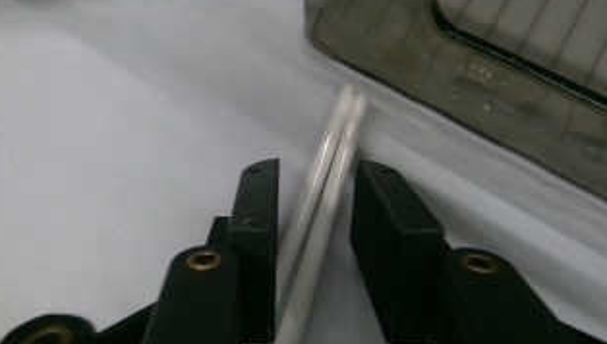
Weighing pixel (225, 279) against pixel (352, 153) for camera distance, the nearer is pixel (225, 279).
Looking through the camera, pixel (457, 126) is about 12 cm away.
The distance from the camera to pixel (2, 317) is 10 cm.
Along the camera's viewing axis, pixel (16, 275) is 10 cm out.
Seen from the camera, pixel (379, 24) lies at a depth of 10 cm.
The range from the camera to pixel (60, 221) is 11 cm.
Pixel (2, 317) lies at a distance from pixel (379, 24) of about 12 cm.
